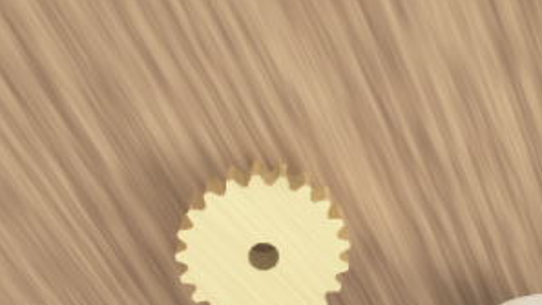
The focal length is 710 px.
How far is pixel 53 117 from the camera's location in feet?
0.621

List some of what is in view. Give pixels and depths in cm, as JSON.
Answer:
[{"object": "gear", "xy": [263, 220], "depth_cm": 18.6}]

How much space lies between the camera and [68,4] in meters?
0.180

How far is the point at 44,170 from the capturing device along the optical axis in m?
0.194

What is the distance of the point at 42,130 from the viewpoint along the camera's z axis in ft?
0.624

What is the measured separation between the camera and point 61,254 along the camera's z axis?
0.662ft

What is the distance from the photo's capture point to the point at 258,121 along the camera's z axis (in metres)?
0.189

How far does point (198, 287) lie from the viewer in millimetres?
192

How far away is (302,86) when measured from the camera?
186 mm
